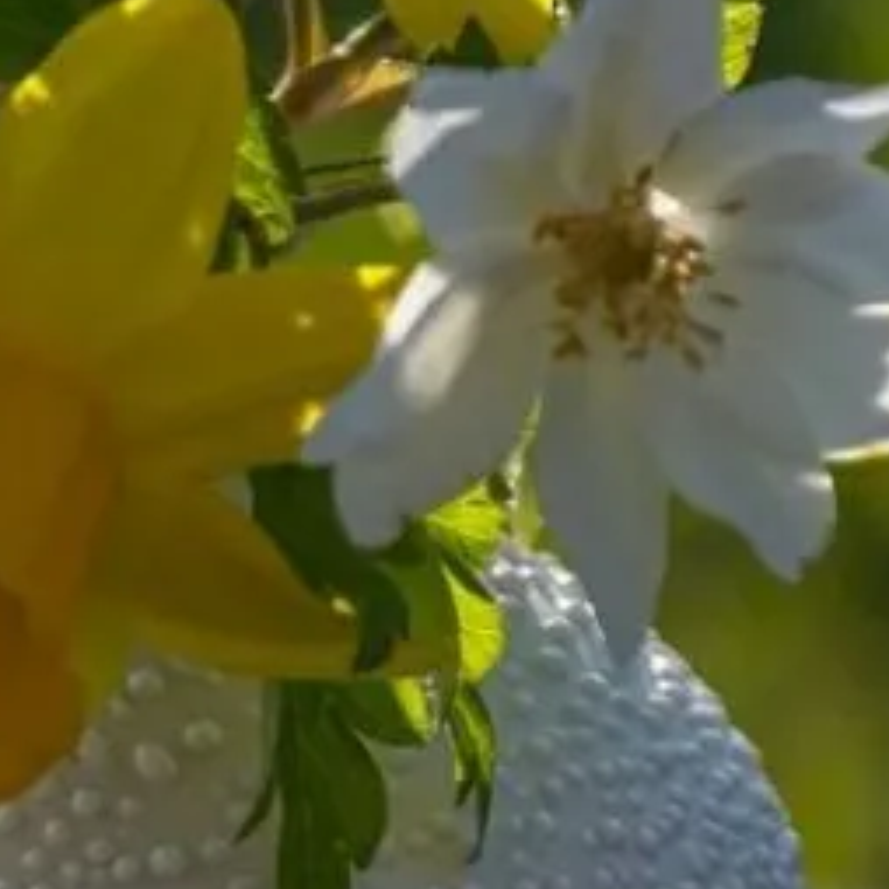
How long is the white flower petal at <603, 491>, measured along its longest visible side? Approx. 19mm
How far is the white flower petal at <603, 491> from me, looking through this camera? Approx. 332mm
